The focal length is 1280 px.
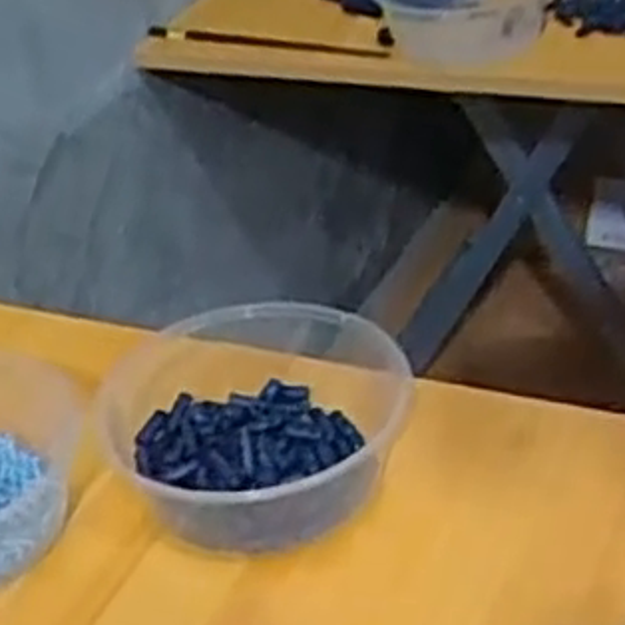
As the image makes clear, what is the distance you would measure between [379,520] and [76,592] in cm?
13.4

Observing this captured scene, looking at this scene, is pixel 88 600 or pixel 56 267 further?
pixel 56 267

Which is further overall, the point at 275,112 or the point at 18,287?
the point at 275,112

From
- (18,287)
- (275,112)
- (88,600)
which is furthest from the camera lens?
(275,112)

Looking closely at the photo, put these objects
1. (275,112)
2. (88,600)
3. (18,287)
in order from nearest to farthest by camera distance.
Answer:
(88,600)
(18,287)
(275,112)

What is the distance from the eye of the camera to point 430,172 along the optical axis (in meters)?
1.368

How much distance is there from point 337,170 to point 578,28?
1.366 ft

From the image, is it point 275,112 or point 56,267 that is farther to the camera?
point 275,112

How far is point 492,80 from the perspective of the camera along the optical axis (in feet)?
2.965

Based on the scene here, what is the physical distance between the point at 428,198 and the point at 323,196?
0.479ft

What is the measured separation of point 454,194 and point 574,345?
211 millimetres

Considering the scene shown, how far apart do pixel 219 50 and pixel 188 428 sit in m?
0.474

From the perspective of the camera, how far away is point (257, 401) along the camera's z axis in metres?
0.607

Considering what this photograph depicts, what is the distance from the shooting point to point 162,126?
1.062 metres

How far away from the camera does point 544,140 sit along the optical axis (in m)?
1.093

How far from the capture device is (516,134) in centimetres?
108.9

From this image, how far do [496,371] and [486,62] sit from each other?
1.828 feet

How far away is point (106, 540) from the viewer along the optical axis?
1.847 feet

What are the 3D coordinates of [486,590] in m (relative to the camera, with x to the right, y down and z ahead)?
(0.072, 0.115, 0.526)

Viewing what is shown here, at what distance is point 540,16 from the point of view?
961 millimetres

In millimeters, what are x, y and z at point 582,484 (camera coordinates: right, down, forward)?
(120, 77, 572)

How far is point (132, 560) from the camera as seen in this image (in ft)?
1.824

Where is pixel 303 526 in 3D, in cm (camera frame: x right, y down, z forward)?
(-0.4, 9.2, 54.5)
